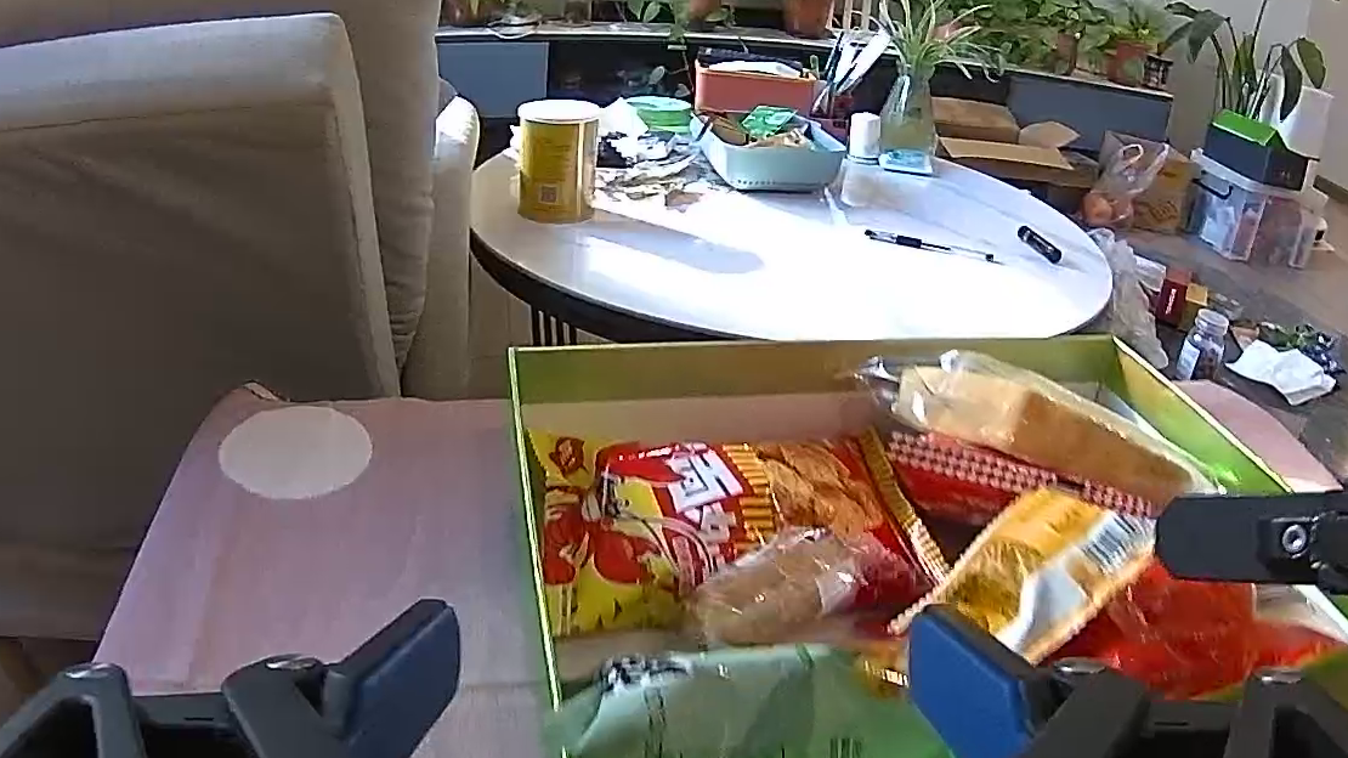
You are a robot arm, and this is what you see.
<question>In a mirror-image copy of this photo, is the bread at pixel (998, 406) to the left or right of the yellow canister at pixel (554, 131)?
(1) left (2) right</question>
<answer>1</answer>
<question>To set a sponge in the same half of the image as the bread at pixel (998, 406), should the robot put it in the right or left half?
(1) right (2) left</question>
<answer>1</answer>
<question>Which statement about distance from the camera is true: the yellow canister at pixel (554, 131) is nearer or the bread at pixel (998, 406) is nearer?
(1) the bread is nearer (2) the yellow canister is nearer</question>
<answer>1</answer>
